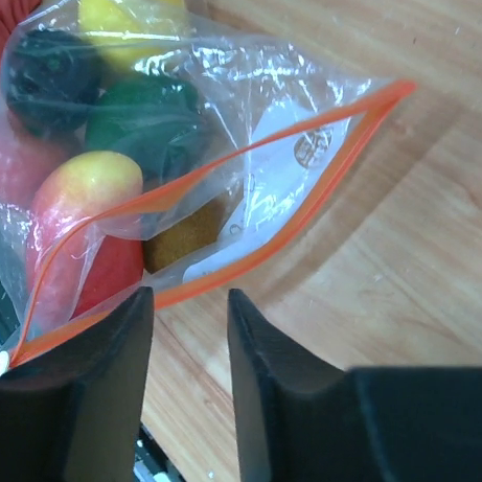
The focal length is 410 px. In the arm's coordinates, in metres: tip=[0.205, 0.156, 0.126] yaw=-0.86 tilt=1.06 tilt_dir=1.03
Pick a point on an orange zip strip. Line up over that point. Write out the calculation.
Orange zip strip: at (379, 104)
Going straight down, the gripper lands at: (289, 294)
Offset right in the image ≈ 0.061 m
Offset up in the image ≈ 0.092 m
Image right, in the arm's axes = (cos(yaw), sin(yaw)) = (cos(-0.86), sin(-0.86)) = (0.652, -0.758)
Image up, in the arm's axes = (-sin(yaw), cos(yaw)) = (0.758, 0.652)
Move = offset right * image right + offset up * image up = 0.061 * (0.652, -0.758) + 0.092 * (0.758, 0.652) = (0.110, 0.014) m
Goal = tip + move = (0.205, 0.156) + (0.110, 0.014) = (0.315, 0.170) m
Length of the move = sqrt(0.110^2 + 0.014^2) = 0.111 m
Lined up to begin with (within 0.02 m)? 0.111 >= 0.02, so no
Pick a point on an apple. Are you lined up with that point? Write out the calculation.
Apple: at (95, 182)
Going straight down, the gripper lands at: (289, 294)
Offset right in the image ≈ -0.069 m
Offset up in the image ≈ 0.057 m
Image right, in the arm's axes = (cos(yaw), sin(yaw)) = (cos(-0.86), sin(-0.86)) = (0.652, -0.758)
Image up, in the arm's axes = (-sin(yaw), cos(yaw)) = (0.758, 0.652)
Move = offset right * image right + offset up * image up = -0.069 * (0.652, -0.758) + 0.057 * (0.758, 0.652) = (-0.002, 0.089) m
Goal = tip + move = (0.205, 0.156) + (-0.002, 0.089) = (0.203, 0.245) m
Length of the move = sqrt((-0.002)^2 + 0.089^2) = 0.089 m
Lined up (within 0.02 m)? 0.089 >= 0.02, so no
